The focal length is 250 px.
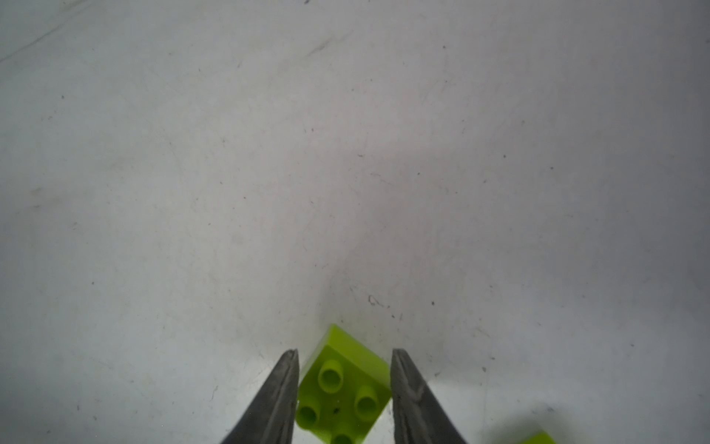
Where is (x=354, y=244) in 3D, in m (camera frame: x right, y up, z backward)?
(0.003, -0.010, -0.114)

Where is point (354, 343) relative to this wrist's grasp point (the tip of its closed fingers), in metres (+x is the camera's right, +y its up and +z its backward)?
(0.002, 0.001, -0.013)

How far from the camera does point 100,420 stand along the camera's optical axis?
0.12m

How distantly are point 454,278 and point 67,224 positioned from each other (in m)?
0.19

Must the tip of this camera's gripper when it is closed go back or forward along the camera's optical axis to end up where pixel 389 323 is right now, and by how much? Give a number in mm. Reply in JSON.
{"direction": "forward", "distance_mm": 18}

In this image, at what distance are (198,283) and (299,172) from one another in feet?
0.23

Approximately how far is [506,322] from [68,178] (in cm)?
21.8

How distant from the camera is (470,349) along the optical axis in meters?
0.11

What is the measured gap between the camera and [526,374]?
10.8 cm

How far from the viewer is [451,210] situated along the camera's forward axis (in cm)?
11.1

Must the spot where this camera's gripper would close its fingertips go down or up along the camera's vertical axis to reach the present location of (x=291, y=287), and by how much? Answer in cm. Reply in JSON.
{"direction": "up", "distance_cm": 2.2}

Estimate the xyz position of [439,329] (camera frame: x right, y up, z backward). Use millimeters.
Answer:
(41, -45, -111)

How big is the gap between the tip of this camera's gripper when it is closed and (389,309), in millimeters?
29

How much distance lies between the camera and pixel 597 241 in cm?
10.6

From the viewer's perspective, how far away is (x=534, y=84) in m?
0.11

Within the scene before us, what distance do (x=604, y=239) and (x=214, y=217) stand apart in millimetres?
174

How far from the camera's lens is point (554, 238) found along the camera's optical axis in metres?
0.11

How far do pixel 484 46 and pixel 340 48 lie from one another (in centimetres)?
6.4

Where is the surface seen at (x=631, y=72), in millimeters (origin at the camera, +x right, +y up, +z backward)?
(121, 59, -105)

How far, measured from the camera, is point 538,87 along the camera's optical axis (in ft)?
0.35

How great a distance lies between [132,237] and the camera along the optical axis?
0.12 metres

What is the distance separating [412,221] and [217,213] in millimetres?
91
